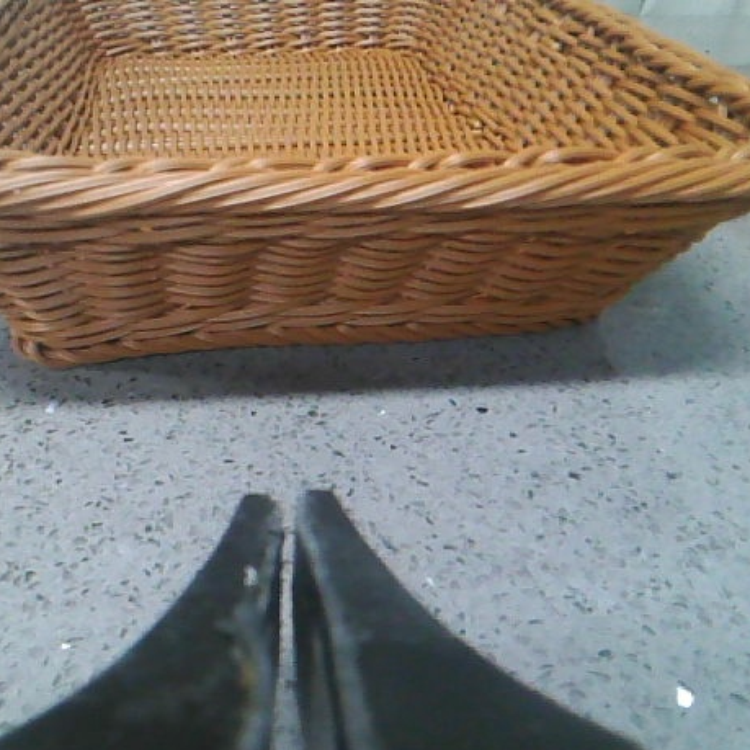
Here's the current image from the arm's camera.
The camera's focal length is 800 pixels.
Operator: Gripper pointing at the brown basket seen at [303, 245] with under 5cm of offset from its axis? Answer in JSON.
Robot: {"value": true}
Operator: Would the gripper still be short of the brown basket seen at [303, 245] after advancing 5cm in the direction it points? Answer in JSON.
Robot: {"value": true}
